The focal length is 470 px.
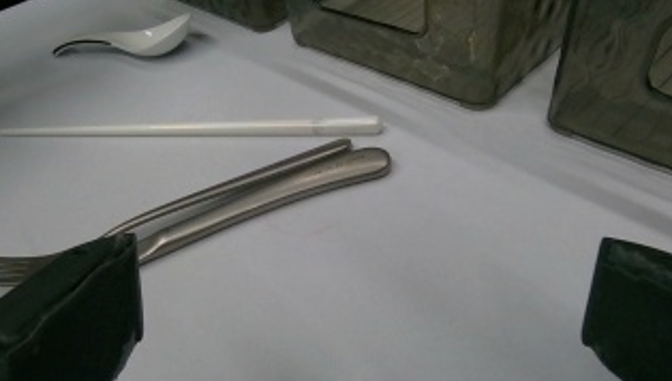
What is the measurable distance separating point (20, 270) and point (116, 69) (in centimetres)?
18.6

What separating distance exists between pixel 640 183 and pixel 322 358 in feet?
0.454

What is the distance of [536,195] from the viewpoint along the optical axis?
18.8cm

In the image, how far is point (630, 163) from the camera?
0.629ft

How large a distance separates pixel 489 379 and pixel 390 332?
0.034 meters

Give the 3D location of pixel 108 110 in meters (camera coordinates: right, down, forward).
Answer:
(-0.148, -0.052, 0.298)

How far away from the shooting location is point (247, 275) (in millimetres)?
184

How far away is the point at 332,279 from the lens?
17.6cm

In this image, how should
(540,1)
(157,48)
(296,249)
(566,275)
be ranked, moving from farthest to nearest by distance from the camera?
1. (157,48)
2. (540,1)
3. (296,249)
4. (566,275)

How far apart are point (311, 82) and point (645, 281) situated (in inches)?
8.86

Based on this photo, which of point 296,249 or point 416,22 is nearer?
point 296,249

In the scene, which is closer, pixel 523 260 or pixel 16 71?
pixel 523 260

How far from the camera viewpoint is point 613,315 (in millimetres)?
83

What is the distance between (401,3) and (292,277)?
162 mm

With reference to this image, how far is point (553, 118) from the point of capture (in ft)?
0.699

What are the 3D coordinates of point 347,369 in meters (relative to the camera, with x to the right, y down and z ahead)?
(0.004, 0.059, 0.150)

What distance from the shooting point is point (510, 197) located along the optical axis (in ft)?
0.621

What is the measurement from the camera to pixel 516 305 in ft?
0.512

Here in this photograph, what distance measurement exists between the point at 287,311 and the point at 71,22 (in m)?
0.395

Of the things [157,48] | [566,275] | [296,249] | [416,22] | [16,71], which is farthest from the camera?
[16,71]

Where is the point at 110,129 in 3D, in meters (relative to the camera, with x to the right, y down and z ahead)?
(-0.137, -0.037, 0.277)

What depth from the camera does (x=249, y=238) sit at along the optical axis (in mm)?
198
